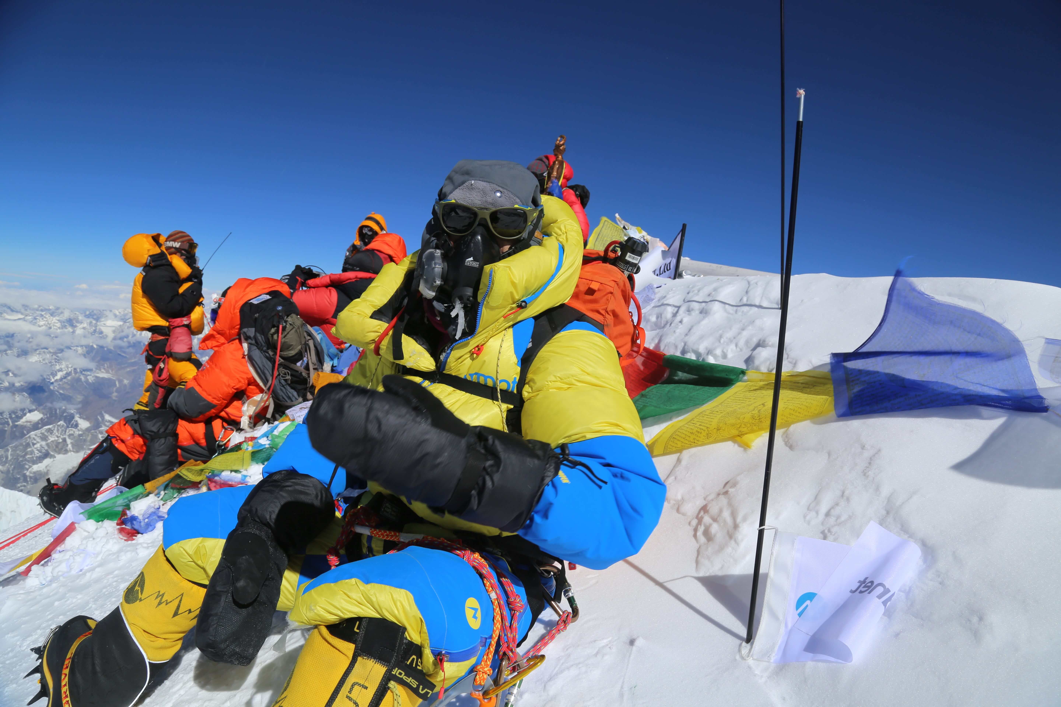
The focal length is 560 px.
(1) What depth would a depth sensor at the camera report for the gray knit cap? Answer in mm. A rough figure will do. Answer in JSON.
Solution: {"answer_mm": 994}
(2) teleop here, will the oxygen mask fit between the pads at 60 millimetres open? Answer in JSON.
Solution: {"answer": false}
(3) Width of the backpack near (280,349) please. Answer in mm. A rough figure will do. Answer in JSON.
Solution: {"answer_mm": 311}
(4) Identify the one closer to the camera: the backpack near (280,349) or the oxygen mask. Answer in JSON.
Solution: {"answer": "oxygen mask"}
(5) What is the maximum extent of the oxygen mask? Answer in mm. A rough figure will do. Answer in JSON.
Solution: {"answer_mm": 170}
